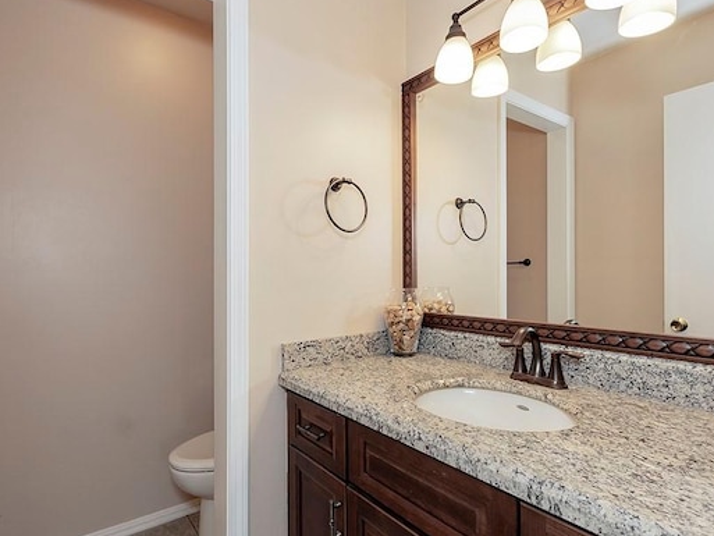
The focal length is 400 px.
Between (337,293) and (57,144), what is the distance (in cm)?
145

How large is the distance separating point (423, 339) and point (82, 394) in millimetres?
1558

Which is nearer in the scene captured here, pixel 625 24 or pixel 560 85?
pixel 625 24

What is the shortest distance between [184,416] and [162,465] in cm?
24

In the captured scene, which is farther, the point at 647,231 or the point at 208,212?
the point at 208,212

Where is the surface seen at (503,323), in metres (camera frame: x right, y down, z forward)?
(0.48, 0.18, 1.30)

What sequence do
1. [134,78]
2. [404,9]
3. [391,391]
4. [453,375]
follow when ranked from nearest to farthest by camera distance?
[391,391] → [453,375] → [404,9] → [134,78]

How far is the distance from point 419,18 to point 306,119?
679 mm

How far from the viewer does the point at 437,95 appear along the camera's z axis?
61.4 inches

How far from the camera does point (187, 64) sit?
211 centimetres

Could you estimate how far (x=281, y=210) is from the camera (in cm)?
128

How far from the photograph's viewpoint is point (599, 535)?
52cm

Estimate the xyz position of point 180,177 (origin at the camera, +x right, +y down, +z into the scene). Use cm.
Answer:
(-93, -47, 209)

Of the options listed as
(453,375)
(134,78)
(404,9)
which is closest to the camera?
(453,375)

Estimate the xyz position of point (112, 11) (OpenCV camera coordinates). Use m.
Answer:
(-1.15, -1.20, 1.90)

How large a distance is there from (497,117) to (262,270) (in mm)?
967

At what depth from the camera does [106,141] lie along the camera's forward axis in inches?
74.1

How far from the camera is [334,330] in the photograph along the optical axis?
1391 millimetres

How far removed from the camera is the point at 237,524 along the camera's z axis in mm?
1168

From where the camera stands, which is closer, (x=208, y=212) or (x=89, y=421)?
(x=89, y=421)

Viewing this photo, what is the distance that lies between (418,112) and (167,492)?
2160 millimetres

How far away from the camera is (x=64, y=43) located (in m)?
1.78

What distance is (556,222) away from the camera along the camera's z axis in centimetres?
125
